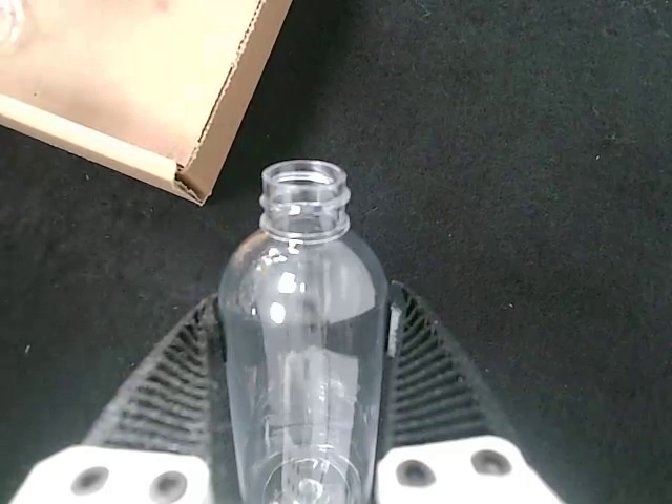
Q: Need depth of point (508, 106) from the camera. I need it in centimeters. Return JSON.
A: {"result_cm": 20.9}
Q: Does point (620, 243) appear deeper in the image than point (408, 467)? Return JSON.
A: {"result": true}
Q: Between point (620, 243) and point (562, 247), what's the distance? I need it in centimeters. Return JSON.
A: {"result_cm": 2.5}
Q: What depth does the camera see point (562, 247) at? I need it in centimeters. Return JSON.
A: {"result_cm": 20.5}
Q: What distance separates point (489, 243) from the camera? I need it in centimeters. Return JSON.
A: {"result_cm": 20.4}
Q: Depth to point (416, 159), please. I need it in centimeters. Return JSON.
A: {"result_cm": 20.6}
